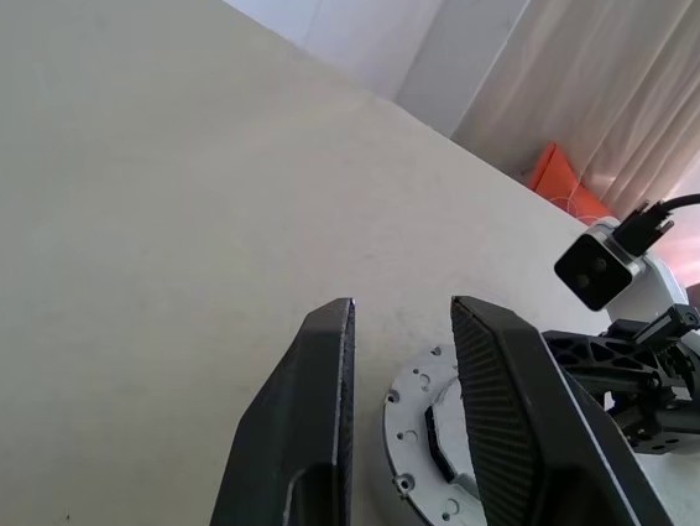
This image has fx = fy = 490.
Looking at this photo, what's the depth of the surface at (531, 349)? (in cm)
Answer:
7.1
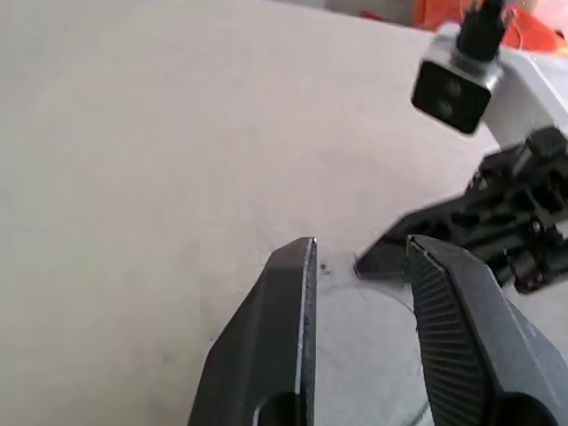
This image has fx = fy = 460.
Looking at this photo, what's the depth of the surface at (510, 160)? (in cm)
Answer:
17.4
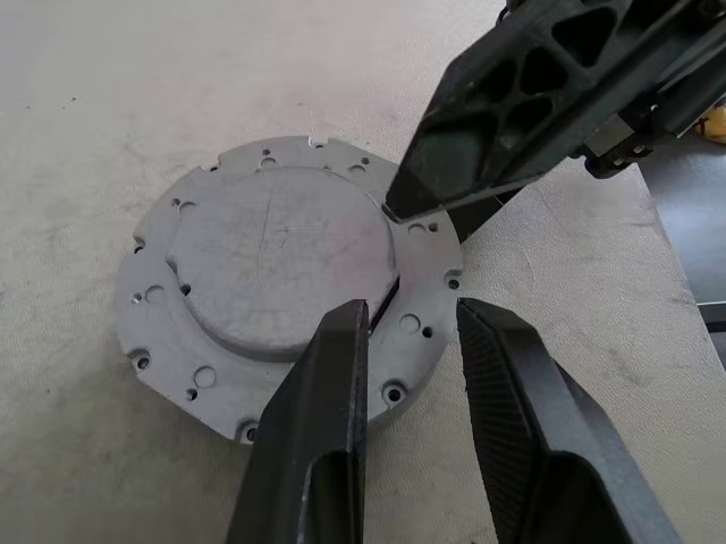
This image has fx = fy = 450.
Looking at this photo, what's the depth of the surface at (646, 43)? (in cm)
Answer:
7.5
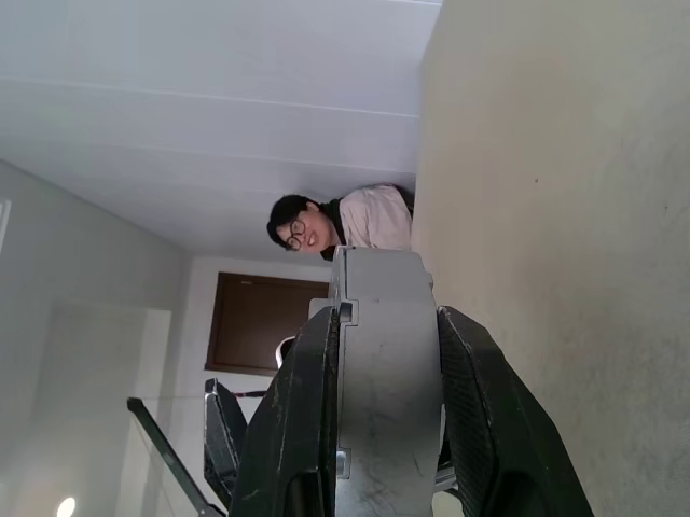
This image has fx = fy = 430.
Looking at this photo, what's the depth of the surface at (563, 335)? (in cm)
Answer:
22.8
